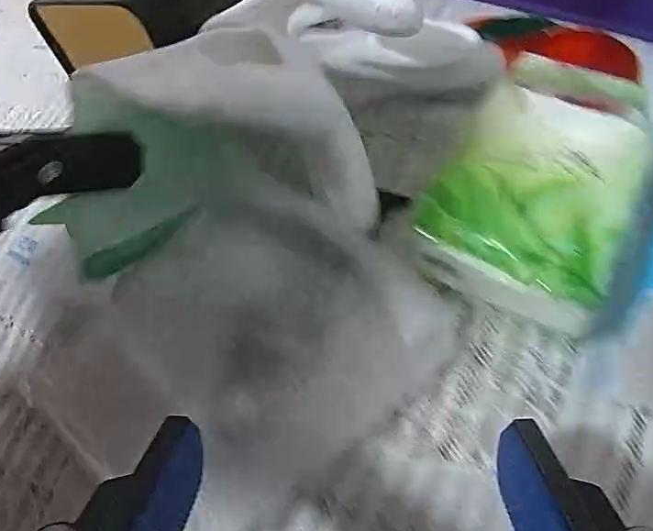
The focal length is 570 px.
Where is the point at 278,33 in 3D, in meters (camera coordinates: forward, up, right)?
(0.169, 0.074, -0.016)

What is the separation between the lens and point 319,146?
0.17m

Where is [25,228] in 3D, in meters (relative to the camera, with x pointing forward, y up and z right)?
(0.211, 0.016, -0.125)

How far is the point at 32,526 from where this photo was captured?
14.5 cm

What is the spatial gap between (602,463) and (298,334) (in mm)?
92

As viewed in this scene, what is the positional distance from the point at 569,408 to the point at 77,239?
0.553ft

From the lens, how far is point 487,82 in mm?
188

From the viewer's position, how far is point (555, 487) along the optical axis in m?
0.09

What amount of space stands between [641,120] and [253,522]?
160 mm

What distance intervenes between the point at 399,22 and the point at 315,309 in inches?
3.60

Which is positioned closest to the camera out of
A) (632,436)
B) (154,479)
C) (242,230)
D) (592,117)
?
(154,479)

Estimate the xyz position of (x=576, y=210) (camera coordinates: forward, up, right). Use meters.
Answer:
(0.138, 0.015, 0.066)

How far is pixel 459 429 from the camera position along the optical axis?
0.454 feet

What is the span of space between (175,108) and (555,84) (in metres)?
0.12

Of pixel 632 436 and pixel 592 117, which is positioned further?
pixel 592 117

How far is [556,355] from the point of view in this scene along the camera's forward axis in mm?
143

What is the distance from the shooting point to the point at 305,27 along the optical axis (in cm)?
17.8

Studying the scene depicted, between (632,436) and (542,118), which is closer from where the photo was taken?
(632,436)

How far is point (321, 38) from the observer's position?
0.18m

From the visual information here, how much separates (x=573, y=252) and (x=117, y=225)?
14.3cm

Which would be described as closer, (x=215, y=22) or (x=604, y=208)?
(x=604, y=208)

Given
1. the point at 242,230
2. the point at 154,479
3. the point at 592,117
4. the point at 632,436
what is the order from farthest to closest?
the point at 242,230, the point at 592,117, the point at 632,436, the point at 154,479

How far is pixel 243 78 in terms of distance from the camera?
0.16 m
